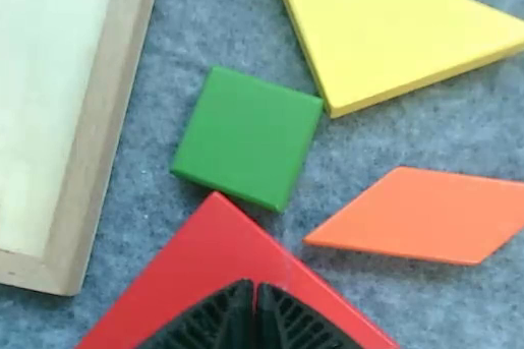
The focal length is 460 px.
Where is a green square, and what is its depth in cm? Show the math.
Pixel: (243, 148)
Opposite edges: (192, 116), (304, 157)
Apparent size = sqrt((304 - 192)^2 + (157 - 116)^2) = 119 px
Actual size ≈ 3.5 cm
Distance = focal length * actual size / apparent size = 460 * 3.5 / 119 = 13.5 cm
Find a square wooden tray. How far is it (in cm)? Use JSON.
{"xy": [44, 38], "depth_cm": 14.6}
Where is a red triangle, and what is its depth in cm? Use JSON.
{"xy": [219, 247], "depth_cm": 12.9}
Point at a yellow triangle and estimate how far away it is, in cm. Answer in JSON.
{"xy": [384, 33], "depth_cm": 13.7}
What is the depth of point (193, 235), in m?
0.13
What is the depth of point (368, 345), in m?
0.12
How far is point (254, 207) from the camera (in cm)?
13.9
